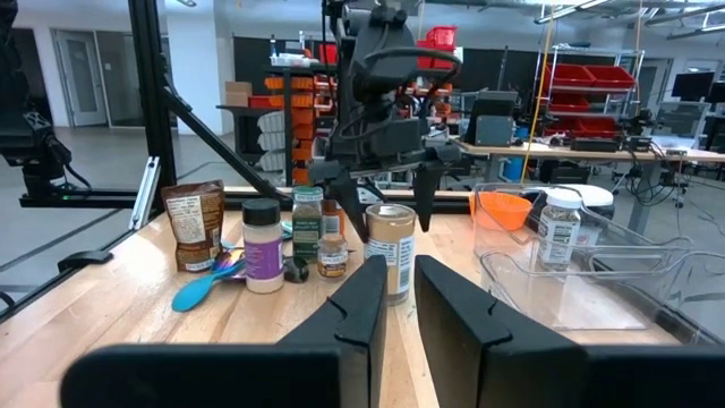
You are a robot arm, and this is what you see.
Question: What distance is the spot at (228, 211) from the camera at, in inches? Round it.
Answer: roughly 29 in

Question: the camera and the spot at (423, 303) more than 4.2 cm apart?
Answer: yes

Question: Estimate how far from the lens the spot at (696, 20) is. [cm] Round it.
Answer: roughly 453 cm

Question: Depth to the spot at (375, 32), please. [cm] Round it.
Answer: roughly 36 cm

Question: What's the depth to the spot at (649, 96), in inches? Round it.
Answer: roughly 187 in

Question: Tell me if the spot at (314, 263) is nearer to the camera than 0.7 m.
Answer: yes

